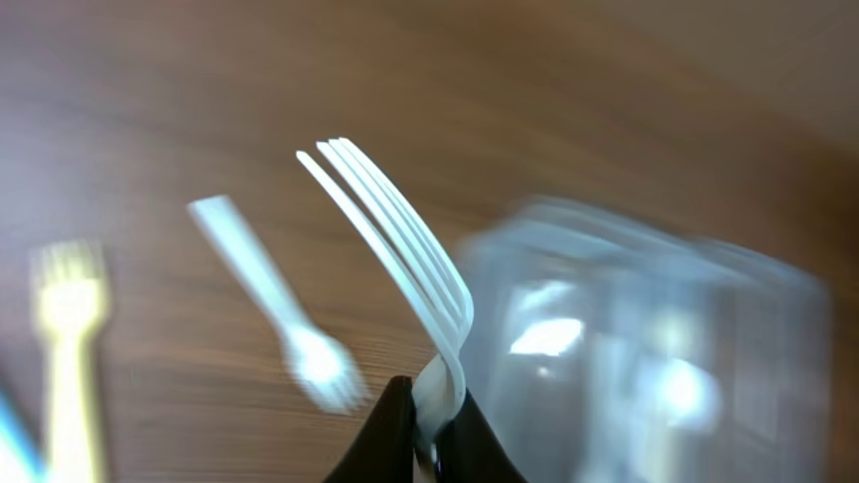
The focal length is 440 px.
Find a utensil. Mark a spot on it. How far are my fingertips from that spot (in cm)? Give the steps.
Where the fingertips would meet: pixel (426, 396), depth ≈ 9.5 cm
Utensil: pixel (317, 360), depth ≈ 29.3 cm
Ahead = object depth - fingertip depth = 29.3 - 9.5 = 19.8 cm
Right of the fingertips ≈ -7.5 cm
Down from the fingertips ≈ 4.5 cm
Straight-line distance = √(ahead² + right² + down²) = √(19.8² + (-7.5)² + 4.5²) = 21.6 cm
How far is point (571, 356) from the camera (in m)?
0.365
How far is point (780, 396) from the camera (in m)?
0.459
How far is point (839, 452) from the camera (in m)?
0.484
